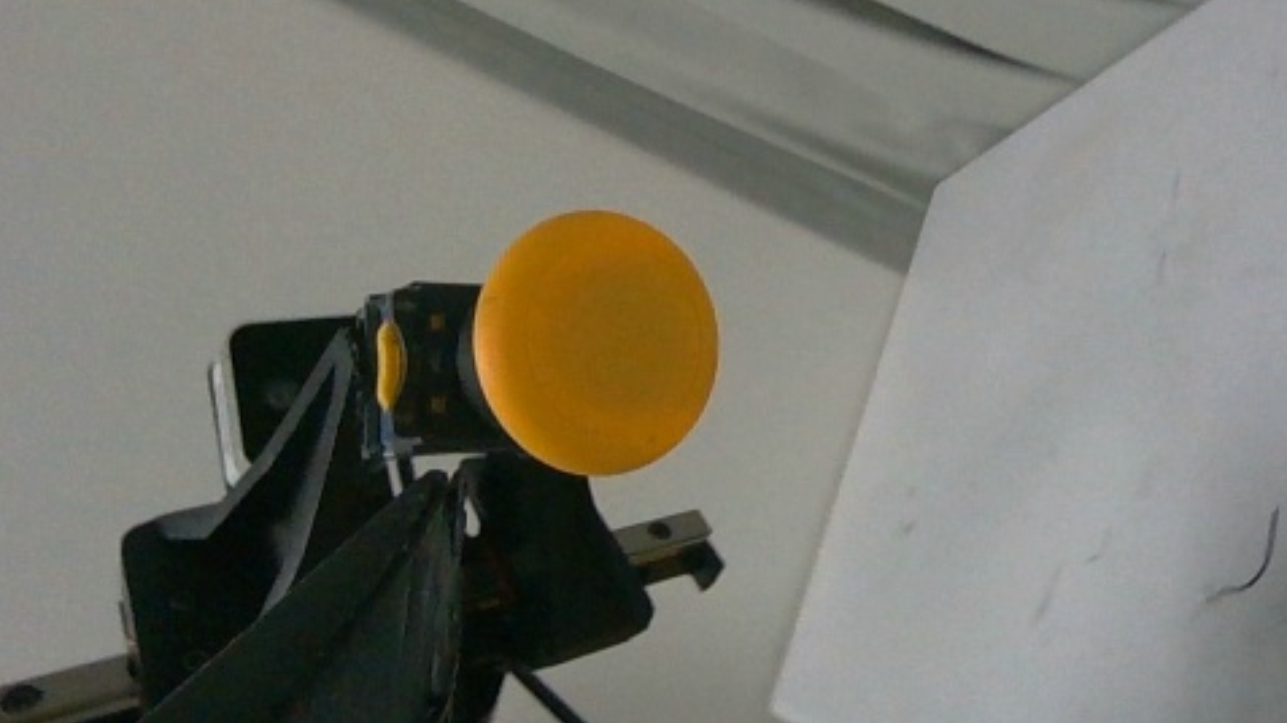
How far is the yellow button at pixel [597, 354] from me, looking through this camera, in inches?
5.6 inches
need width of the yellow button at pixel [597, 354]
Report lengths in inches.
1.3 inches
